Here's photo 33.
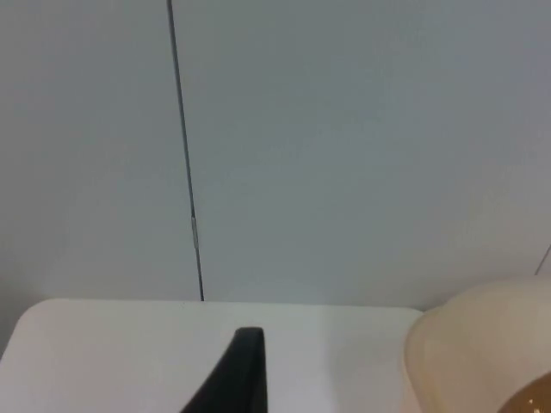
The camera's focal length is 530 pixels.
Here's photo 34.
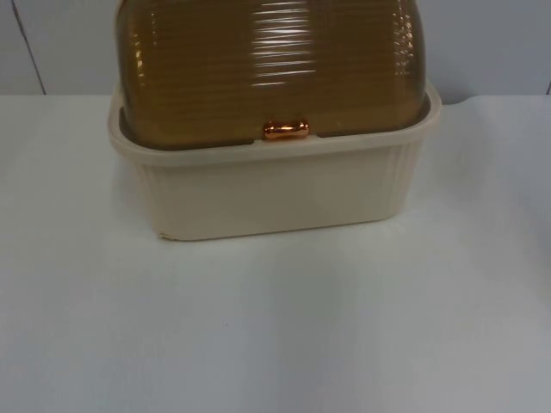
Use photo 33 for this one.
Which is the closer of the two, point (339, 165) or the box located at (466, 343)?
The box located at (466, 343) is nearer the lens.

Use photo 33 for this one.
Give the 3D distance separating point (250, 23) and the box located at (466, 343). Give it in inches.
Around 11.6 inches.

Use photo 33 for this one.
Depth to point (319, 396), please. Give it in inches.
Close to 22.6 inches.

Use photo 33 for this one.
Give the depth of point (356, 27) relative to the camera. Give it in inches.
Point (356, 27) sits about 16.1 inches away.

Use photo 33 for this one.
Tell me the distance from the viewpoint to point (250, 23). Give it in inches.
About 16.0 inches.

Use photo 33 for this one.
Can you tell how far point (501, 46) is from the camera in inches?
I'd estimate 16.6 inches.

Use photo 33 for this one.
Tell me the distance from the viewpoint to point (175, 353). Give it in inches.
It's about 23.9 inches away.

